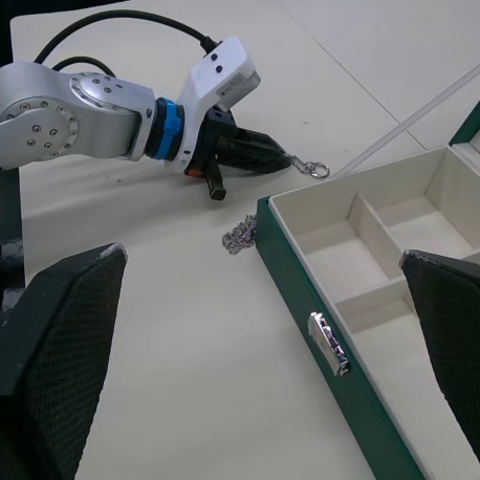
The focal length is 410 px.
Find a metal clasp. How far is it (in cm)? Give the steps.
Location: (321, 332)
Endpoints: (310, 315), (345, 372)
Apparent span = sqrt((345 - 310)**2 + (372 - 315)**2) = 67 px
True span ~ 3.6 cm
Depth = focal length * true span / apparent span = 410 * 3.6 / 67 = 22.0 cm
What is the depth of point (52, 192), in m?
0.378
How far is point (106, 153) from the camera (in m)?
0.323
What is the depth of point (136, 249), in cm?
33.6
